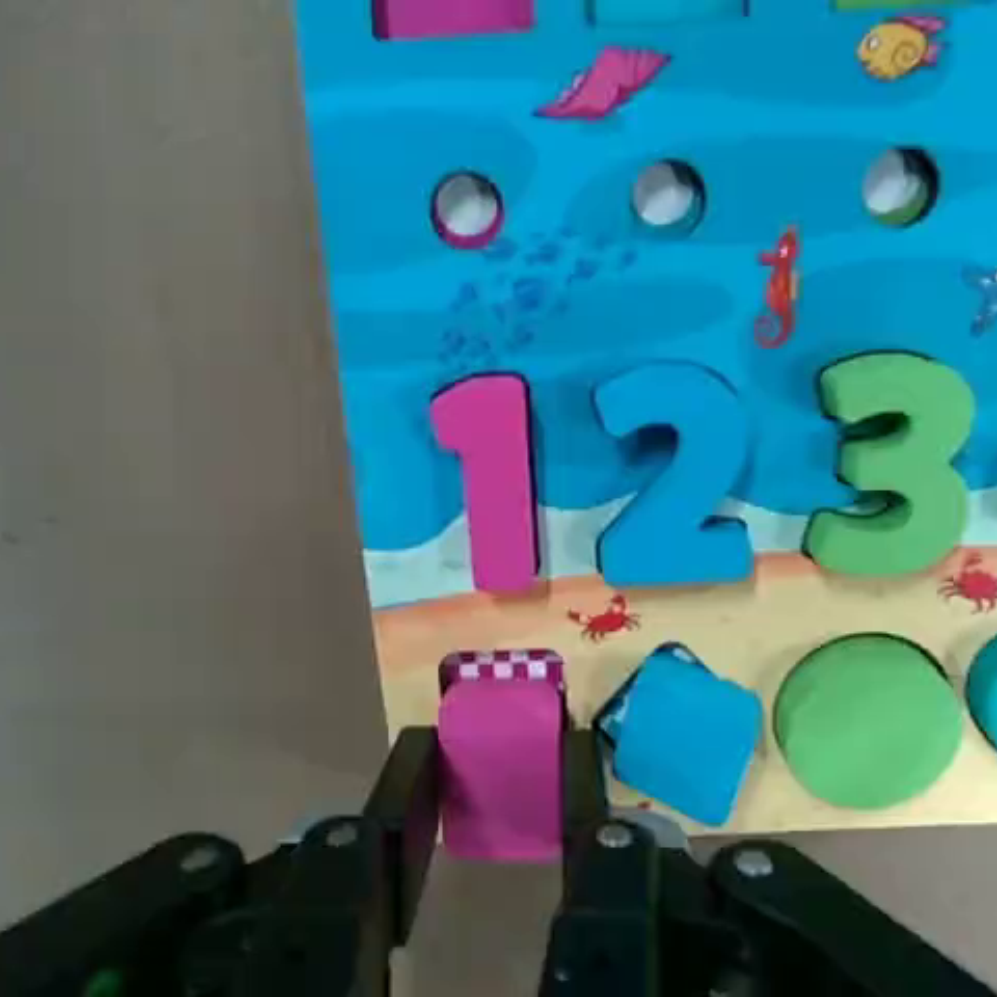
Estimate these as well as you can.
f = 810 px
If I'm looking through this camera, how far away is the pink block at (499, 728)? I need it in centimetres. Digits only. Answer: 14.5
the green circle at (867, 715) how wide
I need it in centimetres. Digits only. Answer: 3.4
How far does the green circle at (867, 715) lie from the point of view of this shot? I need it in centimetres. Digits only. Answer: 15.5
